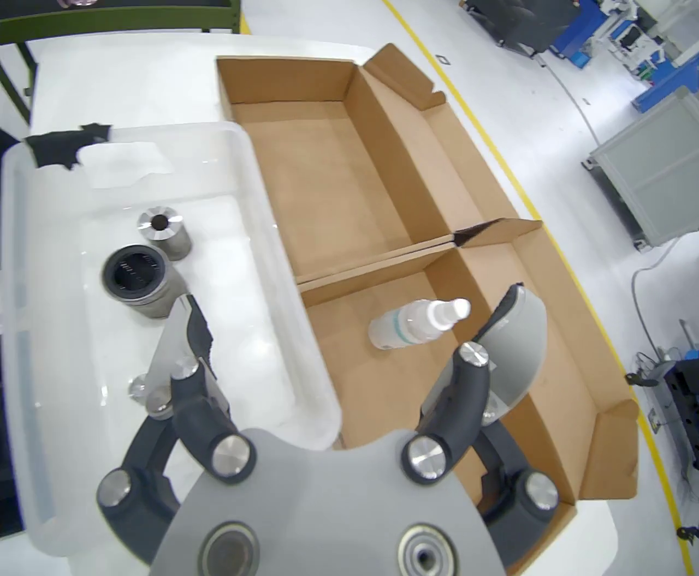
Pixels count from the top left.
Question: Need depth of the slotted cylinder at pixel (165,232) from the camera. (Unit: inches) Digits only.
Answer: 9.6

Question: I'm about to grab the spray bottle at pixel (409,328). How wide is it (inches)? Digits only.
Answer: 1.6

